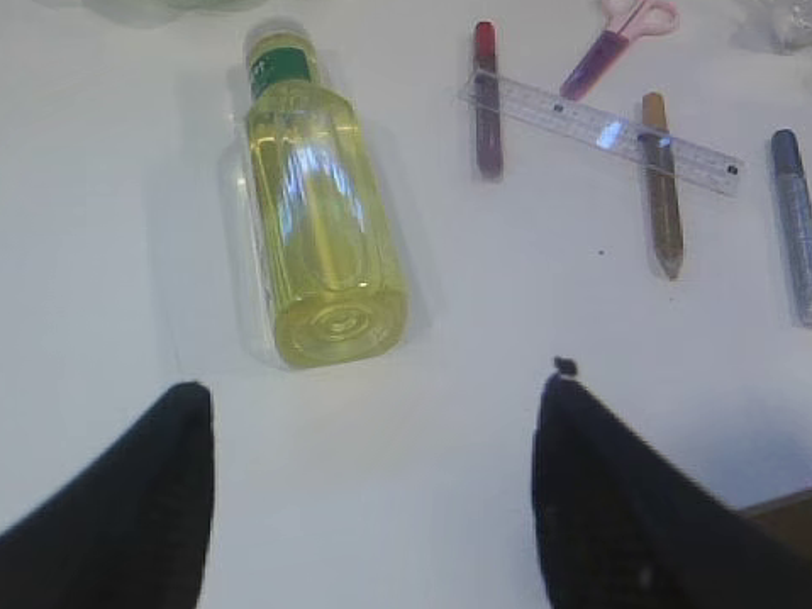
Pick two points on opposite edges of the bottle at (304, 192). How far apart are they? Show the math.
Actual size ~ 5.8 cm
Edges: (256, 201), (375, 181)
Size in pixels = sqrt((375 - 256)**2 + (201 - 181)**2) = 121 px
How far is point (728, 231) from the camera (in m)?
0.449
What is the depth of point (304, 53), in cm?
46.3
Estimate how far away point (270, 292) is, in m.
0.377
